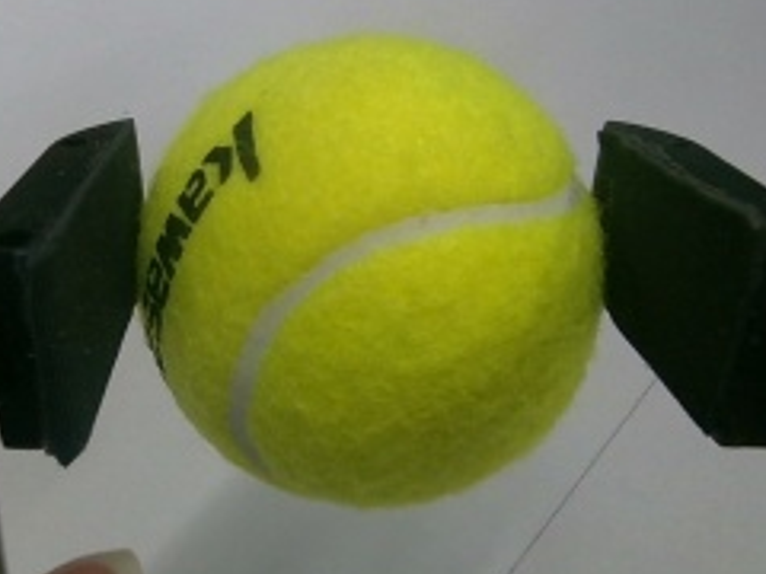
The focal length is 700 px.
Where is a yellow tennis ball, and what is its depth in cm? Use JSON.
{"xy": [371, 269], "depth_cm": 6.6}
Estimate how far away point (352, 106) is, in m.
0.071
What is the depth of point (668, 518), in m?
0.210
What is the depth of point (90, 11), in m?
0.281
